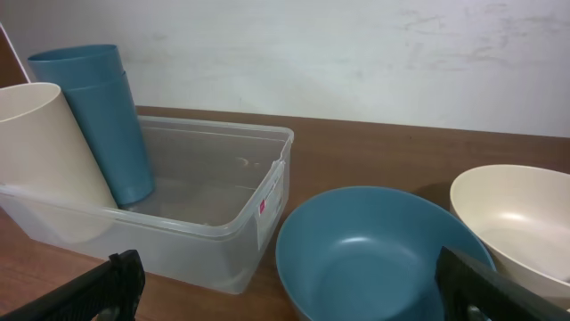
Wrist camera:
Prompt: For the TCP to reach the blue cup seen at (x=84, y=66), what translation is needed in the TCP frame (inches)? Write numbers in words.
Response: Left by eight inches, up by one inch and forward by nine inches

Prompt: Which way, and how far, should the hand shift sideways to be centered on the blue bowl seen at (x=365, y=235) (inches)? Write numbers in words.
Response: Right by three inches

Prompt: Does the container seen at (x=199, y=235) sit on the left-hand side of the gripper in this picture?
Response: Yep

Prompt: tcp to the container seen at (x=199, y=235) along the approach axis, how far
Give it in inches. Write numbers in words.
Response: Four inches

